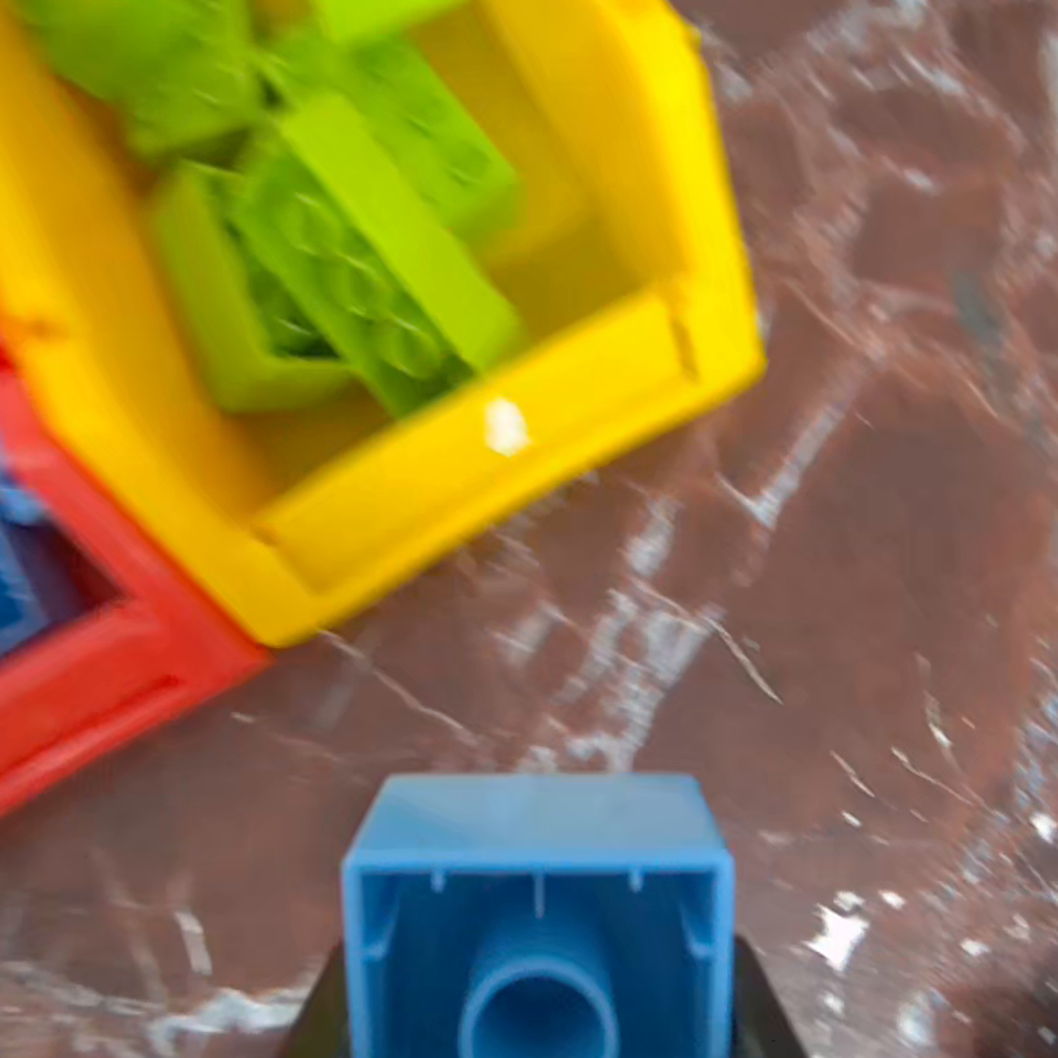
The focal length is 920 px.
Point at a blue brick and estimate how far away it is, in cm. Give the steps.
Location: (537, 900)
Edges: (350, 1034), (729, 1034)
Size in pixels = 729 - 350 = 379 px
Actual size ≈ 3.1 cm
Distance from the camera = focal length × actual size / size in pixels = 920 × 3.1 / 379 = 7.5 cm
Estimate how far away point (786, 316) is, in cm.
22.6
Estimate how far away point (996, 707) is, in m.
0.210
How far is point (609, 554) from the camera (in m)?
0.221
